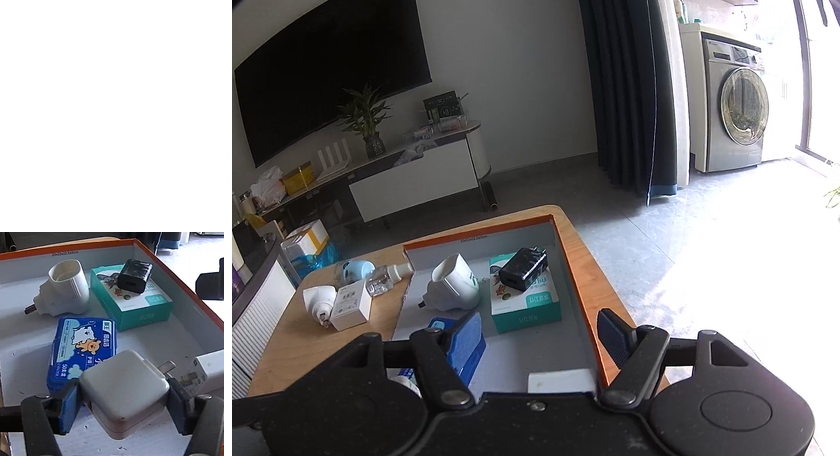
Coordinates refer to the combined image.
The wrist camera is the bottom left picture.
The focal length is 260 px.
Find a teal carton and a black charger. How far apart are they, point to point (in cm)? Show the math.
Teal carton: at (136, 303), depth ≈ 28.6 cm
Black charger: at (135, 274), depth ≈ 29.3 cm
Difference across the image ≈ 3.5 cm
Depth difference = 29.3 − 28.6 = 0.7 cm
Distance = √(difference across the image² + depth difference²) = √(3.5² + 0.7²) = 3.6 cm
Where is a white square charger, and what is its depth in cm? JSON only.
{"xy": [124, 390], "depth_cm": 12.5}
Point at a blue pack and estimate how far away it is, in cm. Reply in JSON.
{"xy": [82, 347], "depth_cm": 22.6}
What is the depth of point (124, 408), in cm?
11.8
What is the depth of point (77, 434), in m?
0.196
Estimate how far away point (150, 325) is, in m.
0.304
